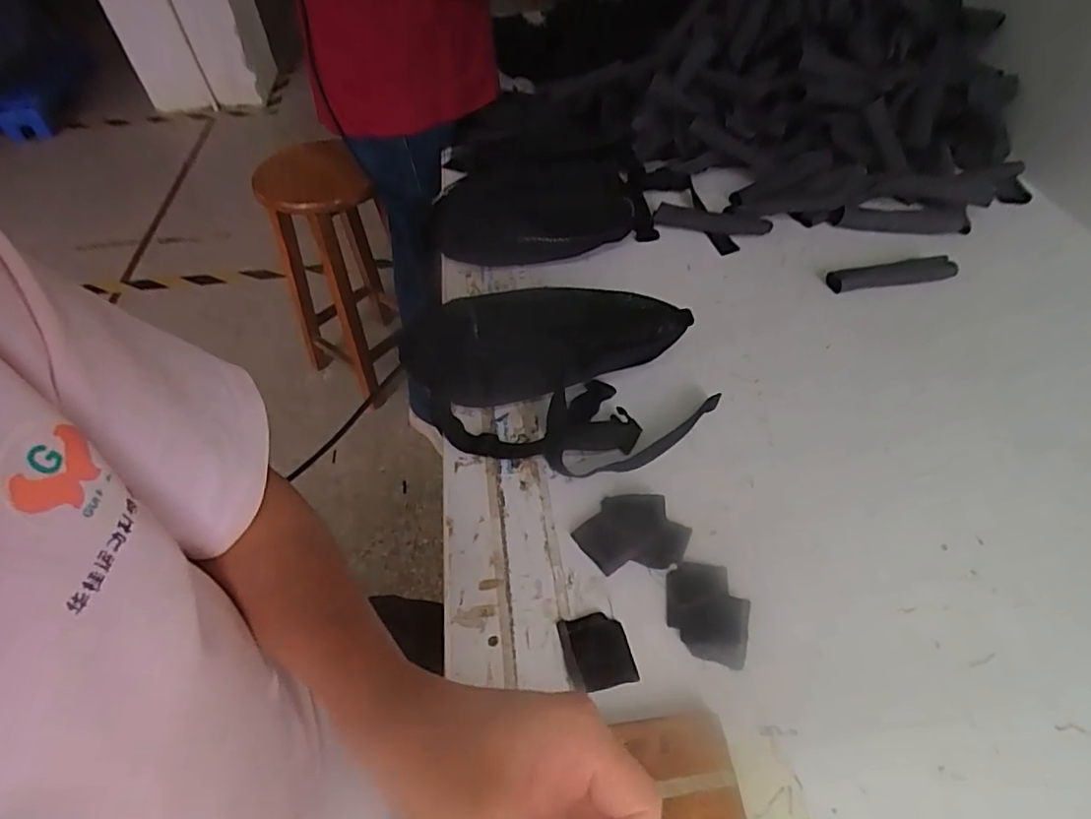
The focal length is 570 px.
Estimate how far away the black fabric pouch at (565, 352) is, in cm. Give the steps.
Endpoints: (402, 361), (693, 319)
True size: about 31.1 cm
Size in the image = sqrt((693 - 402)^2 + (361 - 319)^2) = 294 px
Distance = focal length * true size / size in the image = 570 * 31.1 / 294 = 60.3 cm
